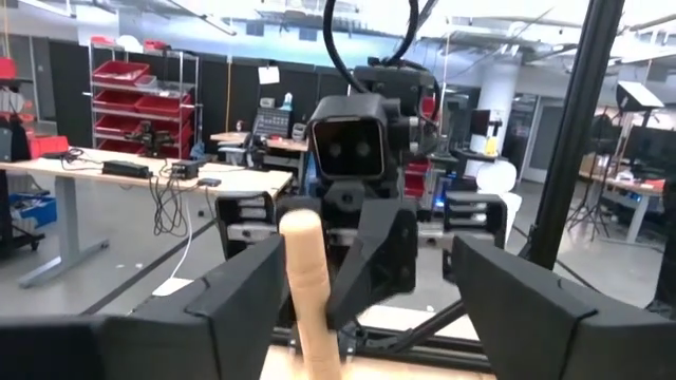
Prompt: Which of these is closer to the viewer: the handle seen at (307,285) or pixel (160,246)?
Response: the handle seen at (307,285)

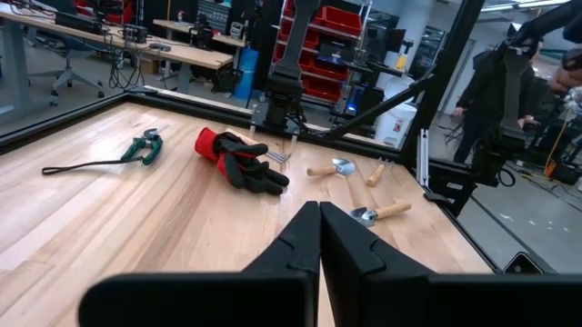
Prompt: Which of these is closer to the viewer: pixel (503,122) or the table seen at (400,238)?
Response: the table seen at (400,238)

